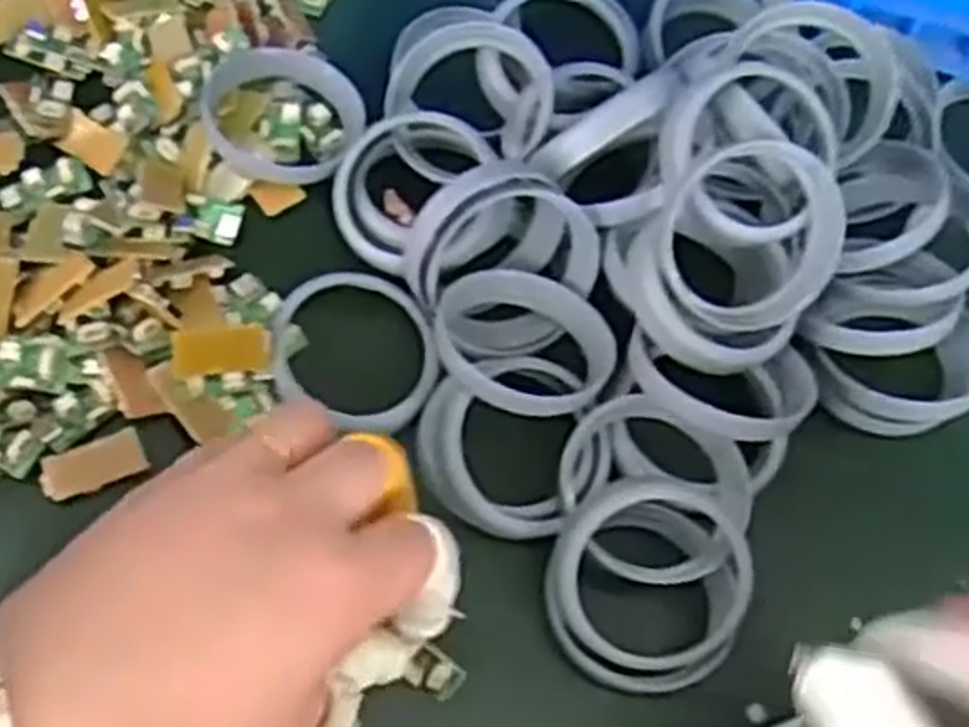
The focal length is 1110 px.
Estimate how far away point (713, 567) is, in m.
0.332
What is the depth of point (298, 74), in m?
0.402
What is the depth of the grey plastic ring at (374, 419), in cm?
37.9
